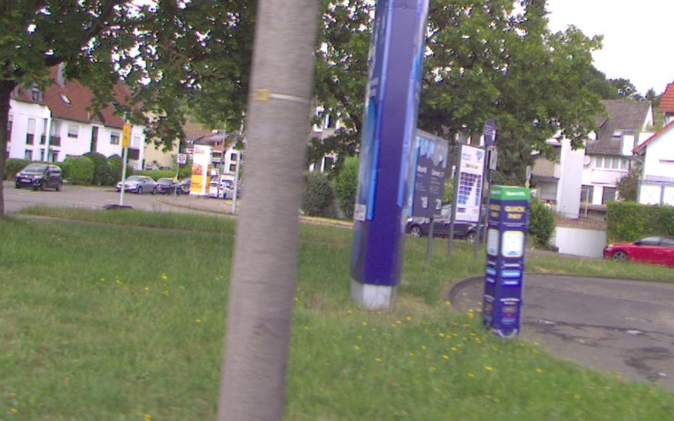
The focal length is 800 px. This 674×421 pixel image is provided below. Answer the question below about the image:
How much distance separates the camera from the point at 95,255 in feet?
39.4

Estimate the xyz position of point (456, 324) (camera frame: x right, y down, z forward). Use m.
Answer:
(1.21, 1.10, 7.92)

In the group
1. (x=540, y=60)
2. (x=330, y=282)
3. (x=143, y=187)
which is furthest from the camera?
(x=143, y=187)

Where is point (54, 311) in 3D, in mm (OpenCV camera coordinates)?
(-2326, 808, 6810)

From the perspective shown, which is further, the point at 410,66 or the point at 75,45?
the point at 75,45

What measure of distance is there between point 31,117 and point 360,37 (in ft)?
189

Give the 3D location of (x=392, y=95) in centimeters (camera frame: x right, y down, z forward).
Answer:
(62, -122, 876)

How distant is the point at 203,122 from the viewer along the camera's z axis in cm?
1171

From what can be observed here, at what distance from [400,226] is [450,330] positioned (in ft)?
5.37

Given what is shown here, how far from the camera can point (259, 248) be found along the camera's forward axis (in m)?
3.41

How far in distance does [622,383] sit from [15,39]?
9163 millimetres

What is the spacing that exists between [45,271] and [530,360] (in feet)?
18.9

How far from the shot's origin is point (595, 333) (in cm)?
987

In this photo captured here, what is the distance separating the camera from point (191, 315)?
7360 millimetres

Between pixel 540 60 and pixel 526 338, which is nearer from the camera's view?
pixel 526 338

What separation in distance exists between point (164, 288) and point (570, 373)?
15.0ft

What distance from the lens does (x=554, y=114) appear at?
71.7 feet

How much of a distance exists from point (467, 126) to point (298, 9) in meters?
17.1

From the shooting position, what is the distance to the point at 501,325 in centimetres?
762

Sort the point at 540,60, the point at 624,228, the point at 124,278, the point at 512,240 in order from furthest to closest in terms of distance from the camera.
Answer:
the point at 624,228 > the point at 540,60 > the point at 124,278 > the point at 512,240

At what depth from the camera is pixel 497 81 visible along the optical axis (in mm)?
20224

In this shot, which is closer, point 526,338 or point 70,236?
point 526,338

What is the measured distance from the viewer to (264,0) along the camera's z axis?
343 centimetres
